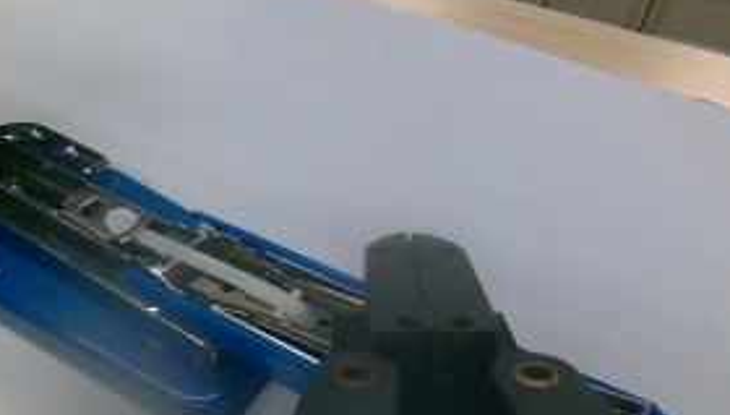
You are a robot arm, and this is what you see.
I want to know how far the spot at pixel 379,69 is from the camera. [centimeters] Round it.

Around 26 cm.

Compare the spot at pixel 713,259 with the spot at pixel 530,137: which one is closer to the camera?

The spot at pixel 713,259.

How far off is the spot at pixel 225,168 from whoever took this picture? [centimeters] Round it.

Around 20 cm.

How far from the camera would you say the spot at pixel 679,293 is? [centimeters] Round it.

Around 17 cm.

quick q: the spot at pixel 368,155 farther from cam than the spot at pixel 58,43?

No.

